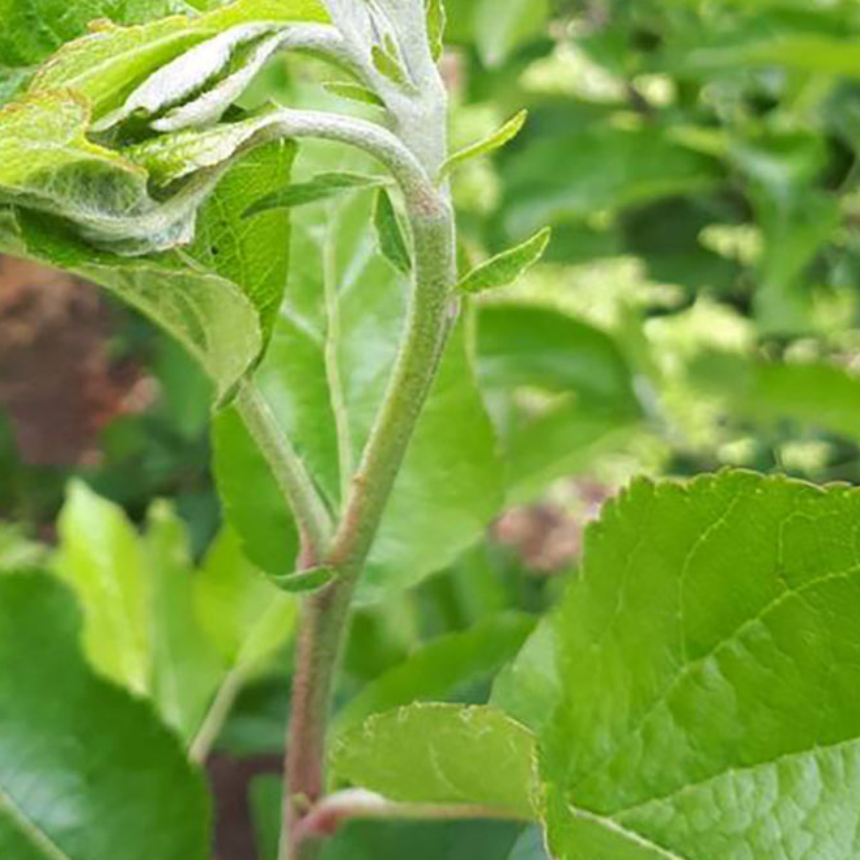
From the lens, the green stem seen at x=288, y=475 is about 24.5 cm away.
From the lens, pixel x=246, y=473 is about 28.6 cm away.
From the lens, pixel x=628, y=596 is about 25.0 cm away.
